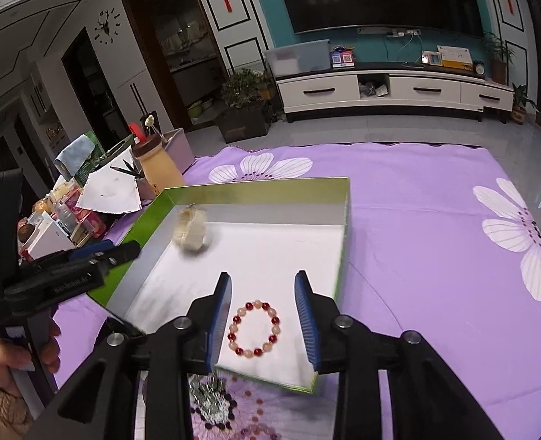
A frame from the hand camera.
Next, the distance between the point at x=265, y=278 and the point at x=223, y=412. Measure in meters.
0.16
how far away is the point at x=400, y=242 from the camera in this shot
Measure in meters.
0.24
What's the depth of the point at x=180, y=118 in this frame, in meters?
2.49
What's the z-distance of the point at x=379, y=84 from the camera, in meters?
1.42
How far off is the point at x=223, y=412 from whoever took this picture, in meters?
0.16
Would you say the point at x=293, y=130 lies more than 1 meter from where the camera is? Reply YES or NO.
YES
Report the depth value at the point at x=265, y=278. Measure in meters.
0.26
